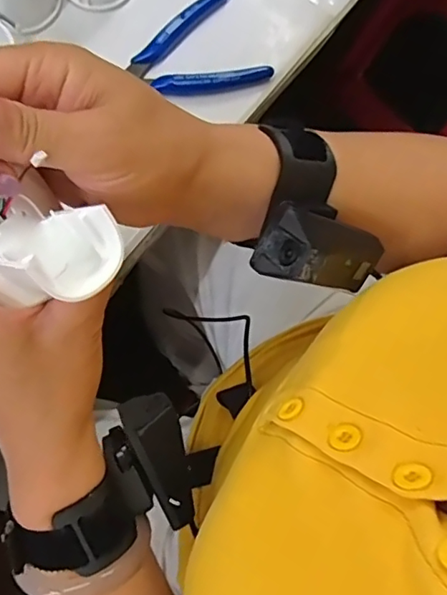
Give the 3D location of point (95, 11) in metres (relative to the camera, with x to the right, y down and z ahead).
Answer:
(-0.097, -0.216, 0.393)

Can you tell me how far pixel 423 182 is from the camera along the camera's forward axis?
1.033ft

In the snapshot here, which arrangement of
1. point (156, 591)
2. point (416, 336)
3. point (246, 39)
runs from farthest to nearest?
point (246, 39)
point (156, 591)
point (416, 336)

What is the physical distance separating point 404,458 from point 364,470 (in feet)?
0.049

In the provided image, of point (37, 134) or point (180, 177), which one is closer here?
point (37, 134)

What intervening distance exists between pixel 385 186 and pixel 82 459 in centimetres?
21.4

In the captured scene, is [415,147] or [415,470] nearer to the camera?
[415,470]

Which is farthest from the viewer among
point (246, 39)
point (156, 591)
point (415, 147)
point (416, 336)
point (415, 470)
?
point (246, 39)

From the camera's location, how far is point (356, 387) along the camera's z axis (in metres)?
0.240

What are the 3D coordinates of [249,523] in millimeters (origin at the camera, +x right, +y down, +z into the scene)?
(10, 100, 240)

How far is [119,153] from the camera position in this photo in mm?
193

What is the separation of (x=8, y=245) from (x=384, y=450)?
16.8cm

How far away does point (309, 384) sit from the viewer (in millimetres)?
256

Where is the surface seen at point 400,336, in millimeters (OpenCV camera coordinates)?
(74, 17, 240)

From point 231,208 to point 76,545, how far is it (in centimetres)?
17.1

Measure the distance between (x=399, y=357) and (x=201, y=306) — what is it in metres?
0.344

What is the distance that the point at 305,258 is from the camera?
233 millimetres

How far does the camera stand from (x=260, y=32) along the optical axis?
40.7cm

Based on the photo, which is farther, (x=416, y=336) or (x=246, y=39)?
(x=246, y=39)

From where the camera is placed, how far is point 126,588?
25.7cm

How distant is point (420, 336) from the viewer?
0.770 feet

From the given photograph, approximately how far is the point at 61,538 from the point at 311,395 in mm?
130

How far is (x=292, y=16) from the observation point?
0.413 metres
